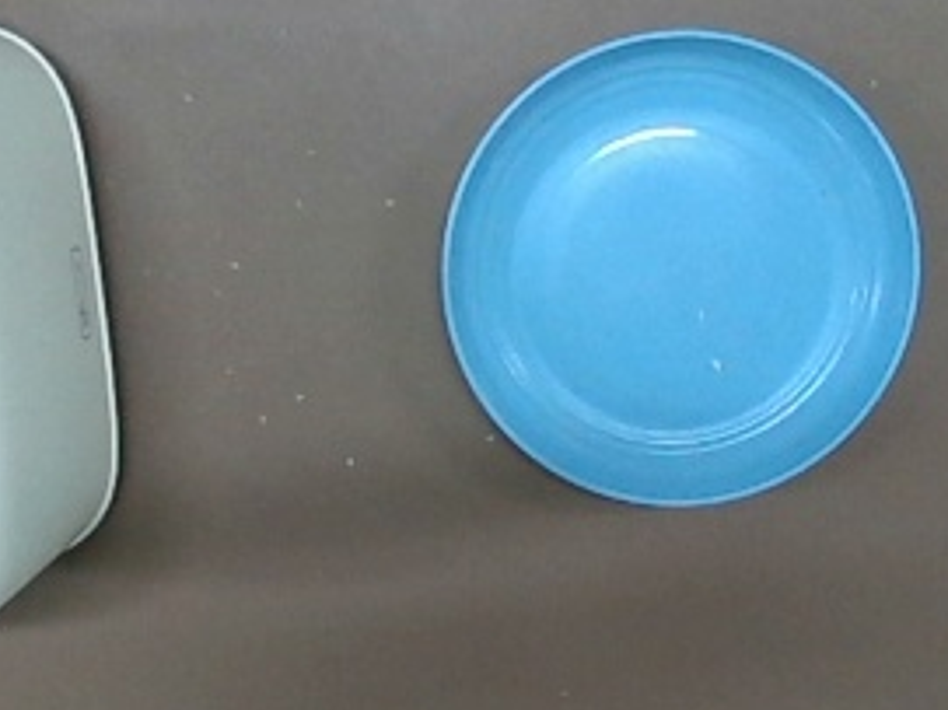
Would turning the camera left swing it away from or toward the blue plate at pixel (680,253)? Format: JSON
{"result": "away from"}
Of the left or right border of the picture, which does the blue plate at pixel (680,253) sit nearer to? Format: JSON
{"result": "right"}
